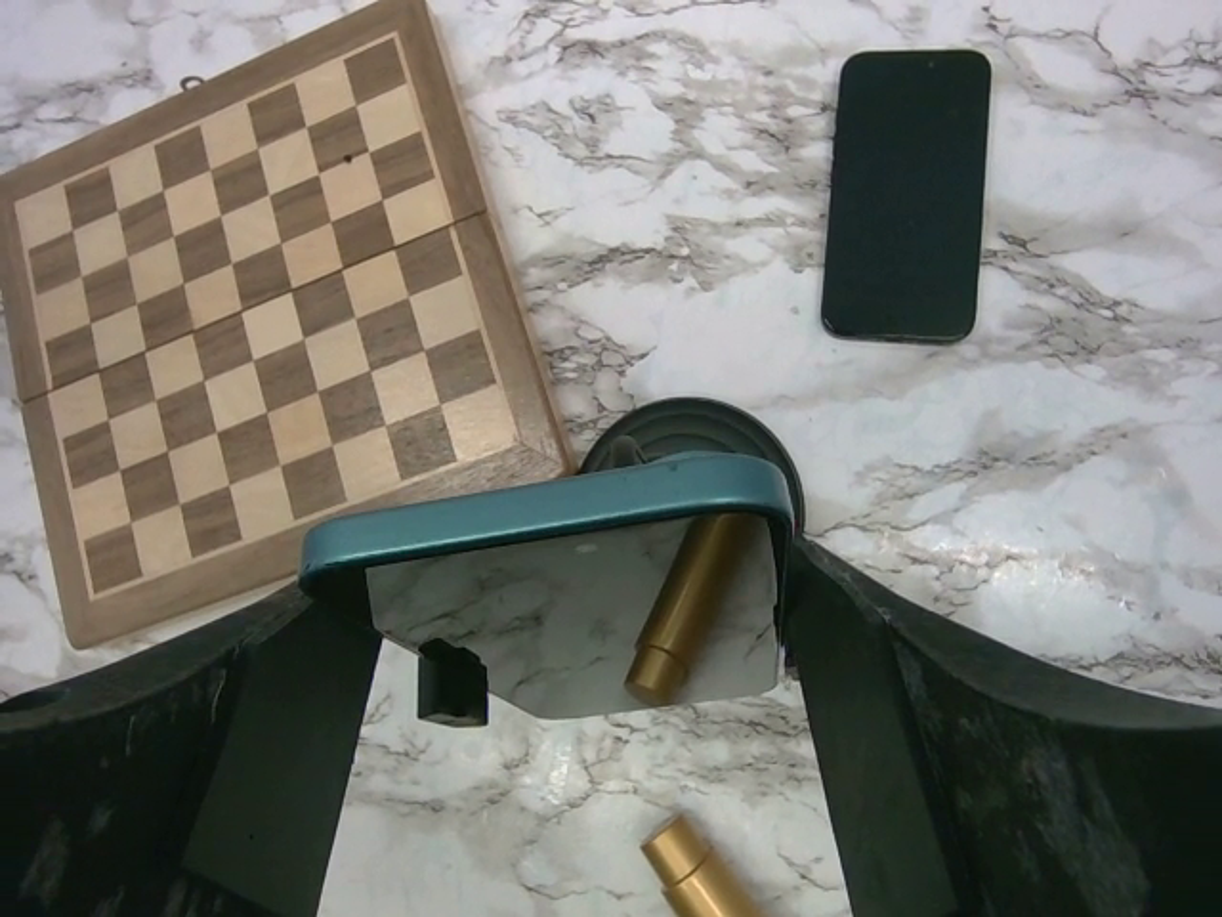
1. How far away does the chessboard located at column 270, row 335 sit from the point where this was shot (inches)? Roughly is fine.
About 16 inches.
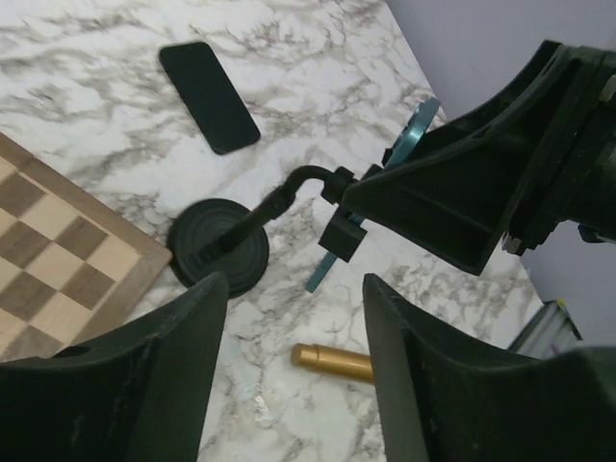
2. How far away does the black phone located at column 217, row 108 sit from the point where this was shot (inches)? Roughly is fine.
About 18 inches.
